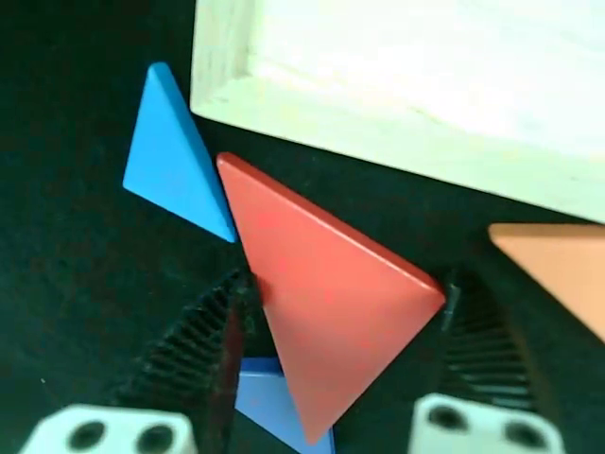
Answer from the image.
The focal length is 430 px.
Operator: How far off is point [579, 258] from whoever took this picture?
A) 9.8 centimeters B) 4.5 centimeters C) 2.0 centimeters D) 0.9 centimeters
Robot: A) 9.8 centimeters
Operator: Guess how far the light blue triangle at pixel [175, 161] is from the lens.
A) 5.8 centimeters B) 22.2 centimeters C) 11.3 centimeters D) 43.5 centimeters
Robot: C) 11.3 centimeters
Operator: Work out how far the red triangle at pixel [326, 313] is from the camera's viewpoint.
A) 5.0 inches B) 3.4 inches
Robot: A) 5.0 inches
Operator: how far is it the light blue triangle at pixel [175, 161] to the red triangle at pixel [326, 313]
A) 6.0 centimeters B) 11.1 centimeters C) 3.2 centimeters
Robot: A) 6.0 centimeters
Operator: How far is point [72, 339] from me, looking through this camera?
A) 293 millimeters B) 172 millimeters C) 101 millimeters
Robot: B) 172 millimeters
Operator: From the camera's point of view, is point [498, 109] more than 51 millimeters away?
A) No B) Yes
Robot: B) Yes
